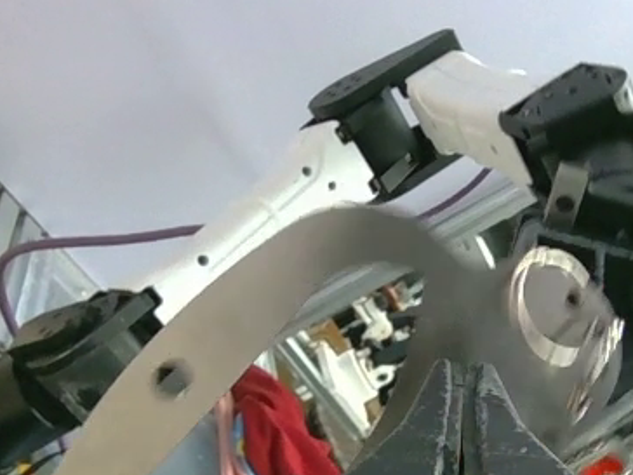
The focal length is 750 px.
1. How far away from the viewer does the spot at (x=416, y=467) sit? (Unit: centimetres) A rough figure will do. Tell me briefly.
The spot at (x=416, y=467) is at a depth of 9 centimetres.
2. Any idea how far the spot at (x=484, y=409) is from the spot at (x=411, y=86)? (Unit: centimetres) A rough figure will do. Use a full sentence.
distance from the spot at (x=484, y=409) to the spot at (x=411, y=86) is roughly 47 centimetres
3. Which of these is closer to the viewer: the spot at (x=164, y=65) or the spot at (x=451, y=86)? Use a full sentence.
Out of the spot at (x=164, y=65) and the spot at (x=451, y=86), closest to the camera is the spot at (x=451, y=86).
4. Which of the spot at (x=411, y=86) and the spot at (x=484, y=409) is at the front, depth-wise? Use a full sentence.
In this photo, of the spot at (x=411, y=86) and the spot at (x=484, y=409), the one closer to the camera is the spot at (x=484, y=409).
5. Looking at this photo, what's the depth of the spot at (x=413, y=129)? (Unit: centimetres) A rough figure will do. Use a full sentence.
Measured from the camera, the spot at (x=413, y=129) is 59 centimetres away.
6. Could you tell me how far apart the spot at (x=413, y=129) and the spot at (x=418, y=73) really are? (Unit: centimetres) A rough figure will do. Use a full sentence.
The spot at (x=418, y=73) lies at a distance from the spot at (x=413, y=129) of about 5 centimetres.
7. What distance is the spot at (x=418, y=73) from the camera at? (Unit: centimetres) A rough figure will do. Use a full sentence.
From where the picture was taken, the spot at (x=418, y=73) is about 56 centimetres away.
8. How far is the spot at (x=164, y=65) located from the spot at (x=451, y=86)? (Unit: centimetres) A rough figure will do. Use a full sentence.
The direct distance between the spot at (x=164, y=65) and the spot at (x=451, y=86) works out to 33 centimetres.
